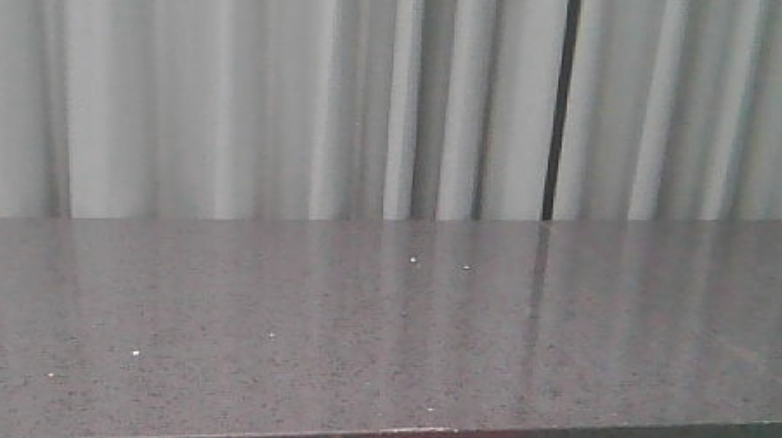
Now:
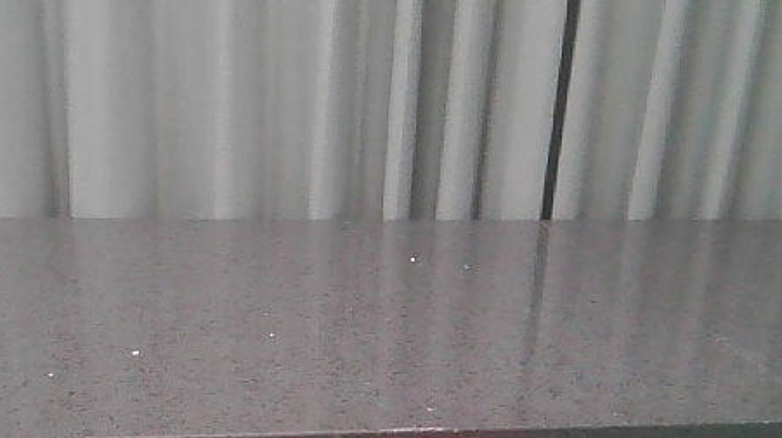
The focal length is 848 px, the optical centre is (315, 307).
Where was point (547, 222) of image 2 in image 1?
[547, 222]
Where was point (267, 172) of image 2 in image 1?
[268, 172]
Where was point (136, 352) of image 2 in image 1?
[136, 352]
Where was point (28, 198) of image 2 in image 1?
[29, 198]
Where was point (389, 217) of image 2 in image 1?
[389, 217]
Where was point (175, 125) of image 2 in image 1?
[176, 125]
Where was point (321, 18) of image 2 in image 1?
[322, 18]
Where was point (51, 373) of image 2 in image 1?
[51, 373]
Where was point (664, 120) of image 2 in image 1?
[665, 120]
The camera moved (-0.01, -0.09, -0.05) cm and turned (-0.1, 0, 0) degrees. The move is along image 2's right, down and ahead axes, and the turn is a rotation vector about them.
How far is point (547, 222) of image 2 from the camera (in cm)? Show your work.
Match in image 1: (547, 222)
Lens distortion: small
Corrected for the turn = (547, 222) rotated by (0.1, 0, 0) degrees = (547, 221)
Parallax in y = 221 - 222 = -1 px, too small to triangulate
Estimated depth ≈ 128.3 cm
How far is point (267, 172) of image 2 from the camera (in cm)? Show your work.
Match in image 1: (268, 172)
Lens distortion: small
Corrected for the turn = (268, 172) rotated by (0.1, 0, 0) degrees = (268, 170)
Parallax in y = 170 - 172 = -2 px, too small to triangulate
Estimated depth ≈ 120.8 cm
